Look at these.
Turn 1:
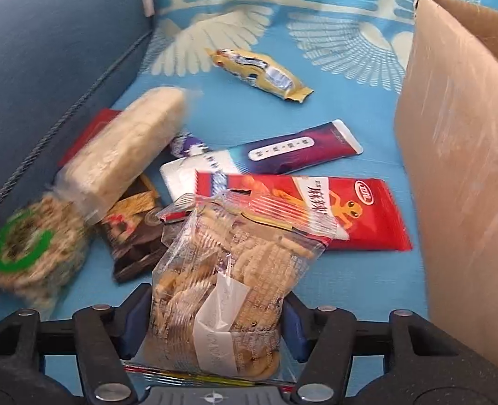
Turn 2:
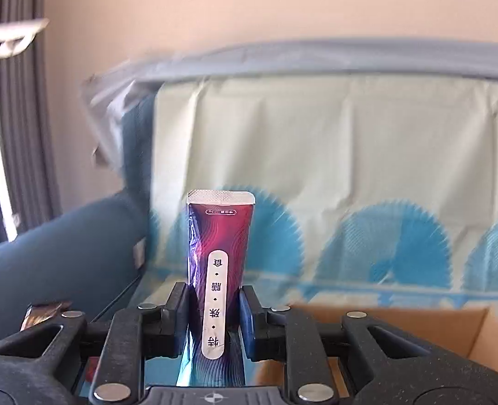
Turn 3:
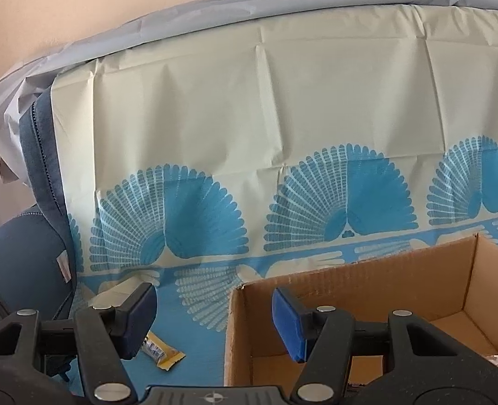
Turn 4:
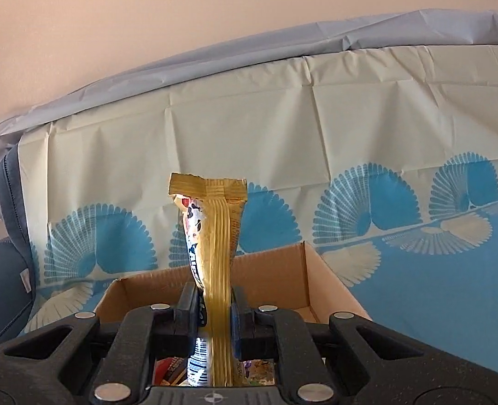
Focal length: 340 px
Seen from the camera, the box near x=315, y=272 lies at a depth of 42.4 cm.
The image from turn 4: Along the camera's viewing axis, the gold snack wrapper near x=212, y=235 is 13.0 cm out.
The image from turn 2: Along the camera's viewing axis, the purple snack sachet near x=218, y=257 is 14.4 cm out.
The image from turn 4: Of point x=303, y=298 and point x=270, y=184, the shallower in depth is point x=303, y=298.
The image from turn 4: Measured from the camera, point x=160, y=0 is 81.1 cm away.
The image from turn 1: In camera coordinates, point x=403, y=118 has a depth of 26.4 cm.
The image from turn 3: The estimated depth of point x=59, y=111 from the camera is 54.6 cm.
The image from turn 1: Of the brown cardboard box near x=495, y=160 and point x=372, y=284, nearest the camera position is the brown cardboard box near x=495, y=160.
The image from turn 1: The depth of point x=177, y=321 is 11.6 cm.
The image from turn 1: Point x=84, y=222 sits 20.3 cm from the camera.
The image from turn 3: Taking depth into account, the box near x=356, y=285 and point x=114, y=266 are 37.1 cm apart.
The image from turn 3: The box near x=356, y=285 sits 32.1 cm from the camera.
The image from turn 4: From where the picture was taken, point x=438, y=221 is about 71.8 cm away.
